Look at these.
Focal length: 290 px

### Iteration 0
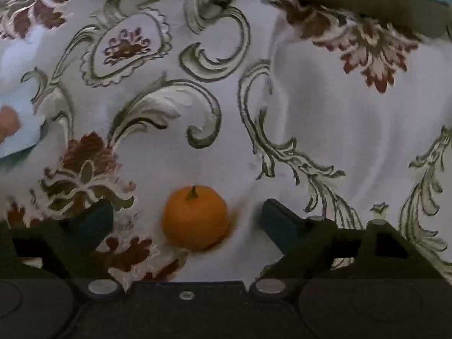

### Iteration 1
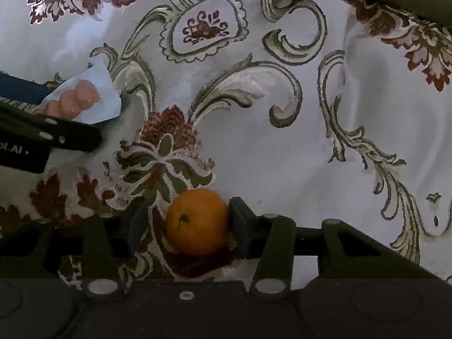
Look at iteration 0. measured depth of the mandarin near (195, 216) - 14.3 centimetres
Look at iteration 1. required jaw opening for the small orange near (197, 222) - 3.1 centimetres
